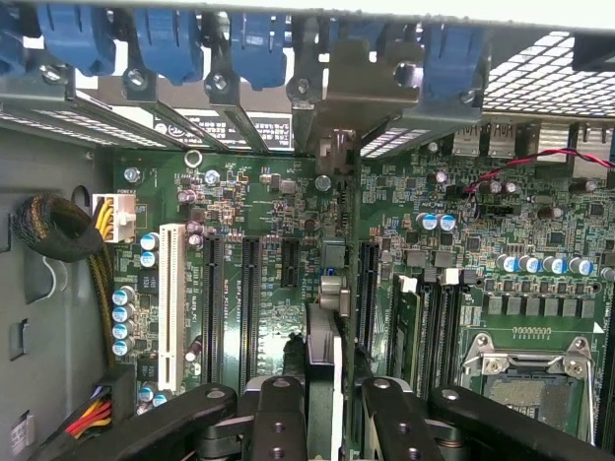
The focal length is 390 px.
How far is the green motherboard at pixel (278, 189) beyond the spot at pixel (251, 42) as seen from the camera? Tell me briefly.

About 12.5 centimeters further away.

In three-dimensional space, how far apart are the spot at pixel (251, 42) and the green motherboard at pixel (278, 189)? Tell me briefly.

I get 12.6 centimeters.

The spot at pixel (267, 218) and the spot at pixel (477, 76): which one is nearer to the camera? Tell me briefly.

the spot at pixel (477, 76)

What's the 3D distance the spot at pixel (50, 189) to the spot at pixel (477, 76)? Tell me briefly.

Approximately 17.0 centimeters.

